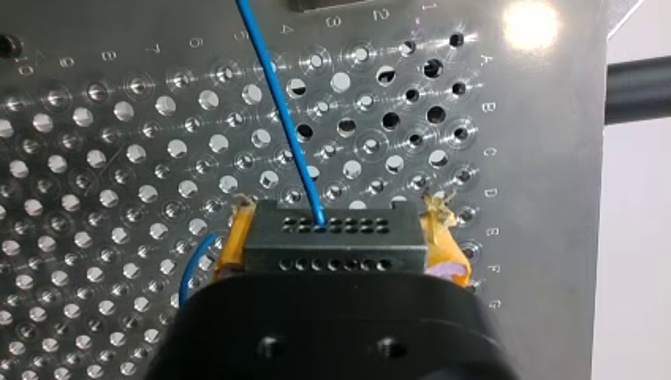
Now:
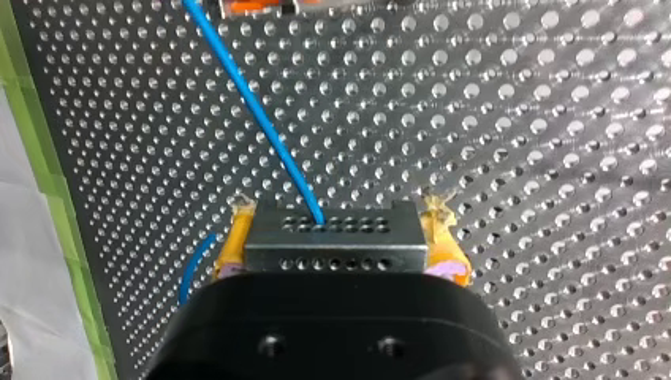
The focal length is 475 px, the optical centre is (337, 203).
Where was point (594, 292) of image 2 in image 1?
out of view
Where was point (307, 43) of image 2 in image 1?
out of view
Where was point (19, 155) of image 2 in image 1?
out of view
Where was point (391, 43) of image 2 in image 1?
out of view
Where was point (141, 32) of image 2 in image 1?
out of view
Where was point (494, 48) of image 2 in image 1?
out of view
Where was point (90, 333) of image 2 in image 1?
out of view
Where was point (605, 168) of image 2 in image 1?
[75, 312]
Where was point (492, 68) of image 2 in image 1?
out of view
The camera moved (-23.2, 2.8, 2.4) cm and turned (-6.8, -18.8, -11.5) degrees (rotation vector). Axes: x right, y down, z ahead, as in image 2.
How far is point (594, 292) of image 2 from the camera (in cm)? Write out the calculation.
In image 1: out of view, so can't triangulate
Depth: about 33.8 cm
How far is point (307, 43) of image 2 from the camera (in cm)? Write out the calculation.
In image 1: out of view, so can't triangulate
Depth: about 33.7 cm
